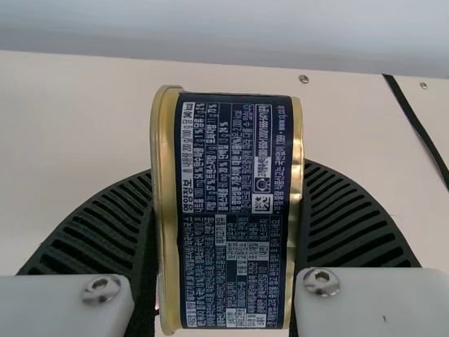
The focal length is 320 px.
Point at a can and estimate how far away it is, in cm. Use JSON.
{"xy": [227, 157], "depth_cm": 10.0}
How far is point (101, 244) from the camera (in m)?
0.085
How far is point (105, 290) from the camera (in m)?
0.064
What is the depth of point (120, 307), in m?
0.062
